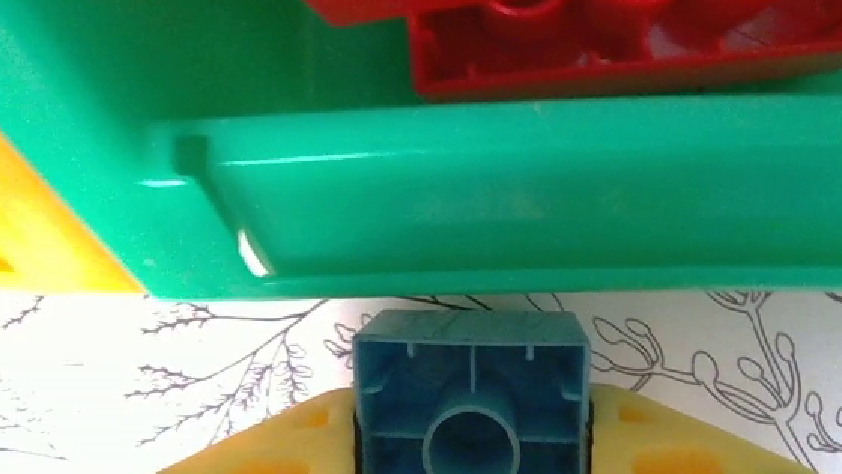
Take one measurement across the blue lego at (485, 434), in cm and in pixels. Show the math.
Actual size ≈ 3.2 cm
Edges: (361, 434), (588, 434)
Size in the image = 588 - 361 = 227 px
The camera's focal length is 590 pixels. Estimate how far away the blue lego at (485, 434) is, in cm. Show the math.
Depth = focal length * actual size / size in the image = 590 * 3.2 / 227 = 8.3 cm
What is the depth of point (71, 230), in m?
0.069
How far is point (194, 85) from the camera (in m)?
0.066
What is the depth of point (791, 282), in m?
0.068
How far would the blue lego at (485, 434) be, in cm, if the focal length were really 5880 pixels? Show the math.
Depth = focal length * actual size / size in the image = 5880 * 3.2 / 227 = 82.9 cm
